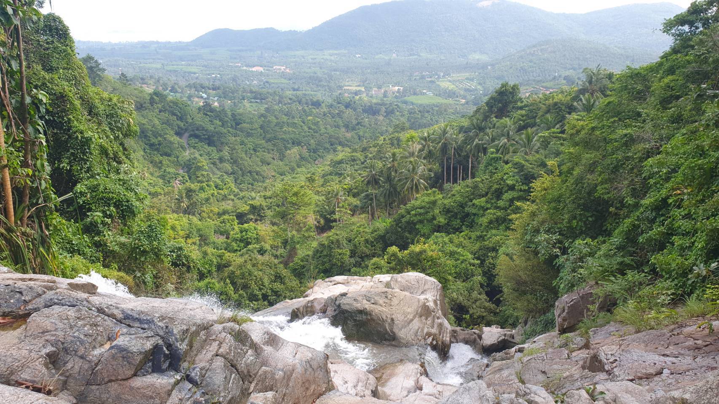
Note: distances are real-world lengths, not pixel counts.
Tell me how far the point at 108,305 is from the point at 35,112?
3990mm

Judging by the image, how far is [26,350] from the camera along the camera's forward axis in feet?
16.0

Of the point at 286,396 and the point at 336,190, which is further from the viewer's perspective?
the point at 336,190

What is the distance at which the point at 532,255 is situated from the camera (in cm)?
1630

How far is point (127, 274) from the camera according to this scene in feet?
46.0

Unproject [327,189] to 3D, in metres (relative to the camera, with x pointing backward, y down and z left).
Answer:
(-57.72, -1.83, 4.59)

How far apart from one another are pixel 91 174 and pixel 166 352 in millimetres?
11694

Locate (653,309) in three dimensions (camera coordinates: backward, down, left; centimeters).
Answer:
(-860, 227, -622)

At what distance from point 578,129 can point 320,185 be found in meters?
47.2

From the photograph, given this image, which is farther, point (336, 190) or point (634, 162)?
point (336, 190)

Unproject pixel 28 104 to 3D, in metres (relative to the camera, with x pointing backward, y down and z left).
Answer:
(-7.17, -1.72, 5.84)

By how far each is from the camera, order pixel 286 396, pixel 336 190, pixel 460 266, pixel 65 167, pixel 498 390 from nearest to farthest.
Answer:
pixel 286 396 → pixel 498 390 → pixel 65 167 → pixel 460 266 → pixel 336 190

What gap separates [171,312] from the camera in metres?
6.50

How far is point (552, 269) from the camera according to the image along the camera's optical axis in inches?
623

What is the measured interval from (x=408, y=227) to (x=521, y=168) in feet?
34.6

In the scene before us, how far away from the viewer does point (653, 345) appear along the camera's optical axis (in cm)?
748

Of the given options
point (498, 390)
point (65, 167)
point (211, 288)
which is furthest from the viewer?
point (211, 288)

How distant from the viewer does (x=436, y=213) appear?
35.0 meters

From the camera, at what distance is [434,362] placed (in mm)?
14656

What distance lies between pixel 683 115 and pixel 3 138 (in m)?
18.3

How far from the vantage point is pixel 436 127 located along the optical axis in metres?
69.5

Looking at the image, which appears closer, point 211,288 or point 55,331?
point 55,331

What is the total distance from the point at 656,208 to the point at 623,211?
1819mm
